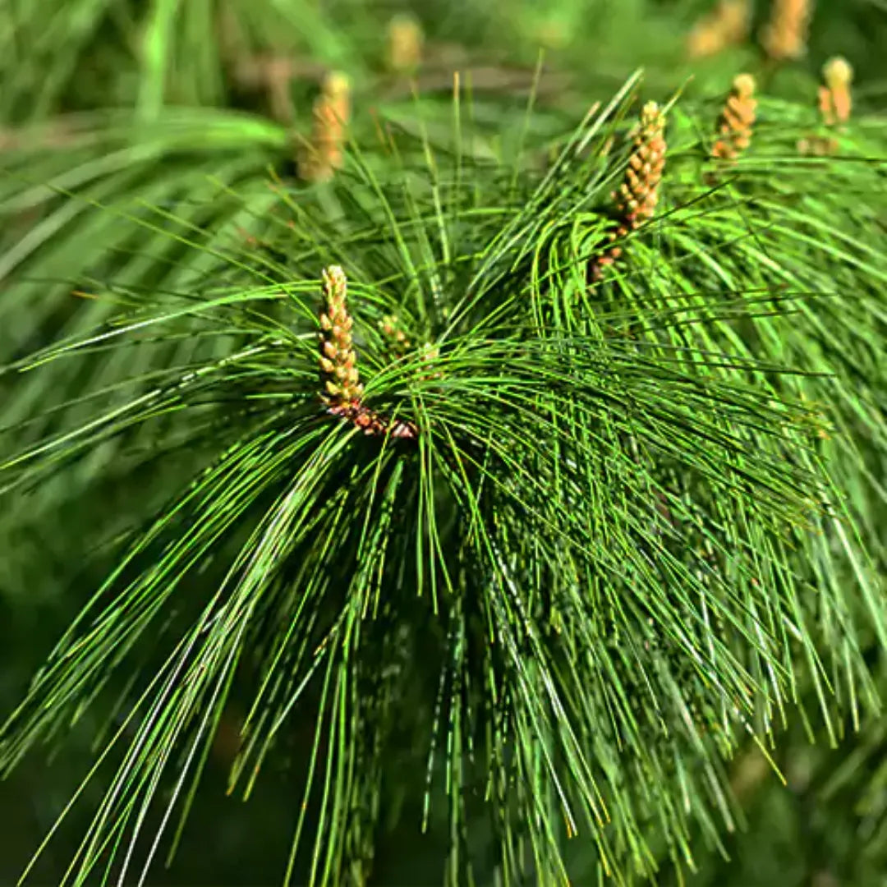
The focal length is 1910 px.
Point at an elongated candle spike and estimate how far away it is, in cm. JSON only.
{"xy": [328, 130], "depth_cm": 80.4}
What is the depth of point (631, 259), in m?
0.66
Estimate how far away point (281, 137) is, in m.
0.87
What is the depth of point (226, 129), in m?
0.87
